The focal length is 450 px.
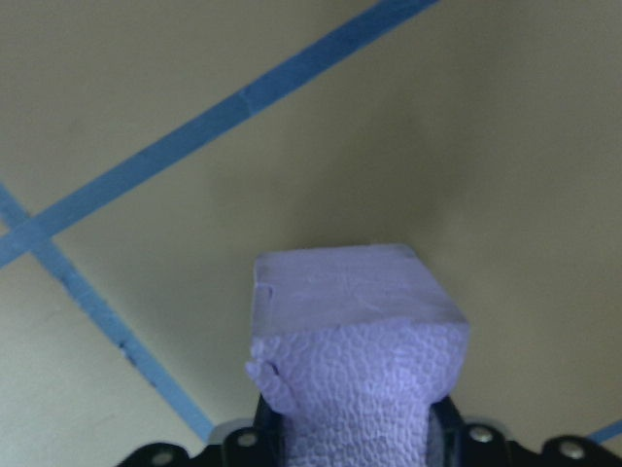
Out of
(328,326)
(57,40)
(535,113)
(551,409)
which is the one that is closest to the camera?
(328,326)

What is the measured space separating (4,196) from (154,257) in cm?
5.8

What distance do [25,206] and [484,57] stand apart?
0.590 feet

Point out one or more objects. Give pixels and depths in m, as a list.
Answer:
- purple block (355, 365): 0.118 m

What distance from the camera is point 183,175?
170 millimetres

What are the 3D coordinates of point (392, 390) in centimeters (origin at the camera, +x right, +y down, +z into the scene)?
(2.0, 4.3, 12.0)

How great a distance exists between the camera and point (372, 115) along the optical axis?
169mm

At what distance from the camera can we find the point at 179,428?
0.211 meters

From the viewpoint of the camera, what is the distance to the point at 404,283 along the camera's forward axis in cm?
13.9

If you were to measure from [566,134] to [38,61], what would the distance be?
0.646ft

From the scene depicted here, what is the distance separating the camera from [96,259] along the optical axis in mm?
178

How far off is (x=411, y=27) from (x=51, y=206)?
5.84 inches

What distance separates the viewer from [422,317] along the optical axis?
11.9 cm

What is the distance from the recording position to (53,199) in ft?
0.553

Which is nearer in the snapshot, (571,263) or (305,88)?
(305,88)

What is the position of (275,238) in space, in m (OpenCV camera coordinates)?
(-0.017, 0.003, 0.182)

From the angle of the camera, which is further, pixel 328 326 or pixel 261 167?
pixel 261 167

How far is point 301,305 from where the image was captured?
0.128 metres
